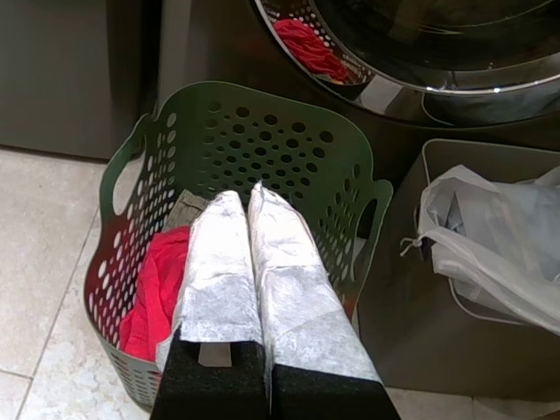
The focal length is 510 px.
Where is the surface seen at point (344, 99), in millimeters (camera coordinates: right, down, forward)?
(81, -146, 697)

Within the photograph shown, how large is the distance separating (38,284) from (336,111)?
1.704 feet

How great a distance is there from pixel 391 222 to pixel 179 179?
1.034 ft

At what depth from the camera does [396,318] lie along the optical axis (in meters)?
0.70

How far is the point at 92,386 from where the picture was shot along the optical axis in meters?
0.69

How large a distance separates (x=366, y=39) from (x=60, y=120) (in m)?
0.51

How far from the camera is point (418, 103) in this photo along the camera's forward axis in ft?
2.27

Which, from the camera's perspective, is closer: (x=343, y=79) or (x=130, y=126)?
(x=343, y=79)

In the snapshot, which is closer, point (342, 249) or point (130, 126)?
point (342, 249)

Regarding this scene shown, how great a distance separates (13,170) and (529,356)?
2.766 ft

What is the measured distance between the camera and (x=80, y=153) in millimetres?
885

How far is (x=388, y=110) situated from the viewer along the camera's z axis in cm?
70.6

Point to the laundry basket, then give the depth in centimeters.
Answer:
(249,138), 72.5 centimeters

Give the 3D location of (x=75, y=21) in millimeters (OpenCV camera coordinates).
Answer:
(-280, -258, 670)

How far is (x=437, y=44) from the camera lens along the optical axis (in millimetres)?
639

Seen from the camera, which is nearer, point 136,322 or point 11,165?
point 136,322

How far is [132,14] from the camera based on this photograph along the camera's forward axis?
685 mm

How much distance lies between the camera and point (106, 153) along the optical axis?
88.5 centimetres
